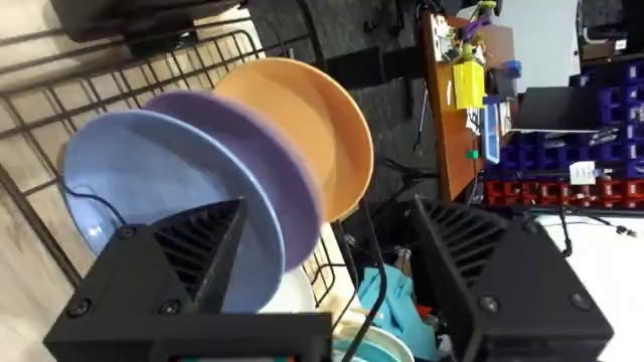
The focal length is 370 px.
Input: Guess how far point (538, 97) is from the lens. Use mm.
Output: 2576
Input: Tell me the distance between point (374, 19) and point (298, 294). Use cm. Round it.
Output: 281
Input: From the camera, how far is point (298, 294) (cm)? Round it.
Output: 44
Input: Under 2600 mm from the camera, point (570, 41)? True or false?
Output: false
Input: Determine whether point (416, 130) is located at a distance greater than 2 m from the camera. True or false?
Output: true
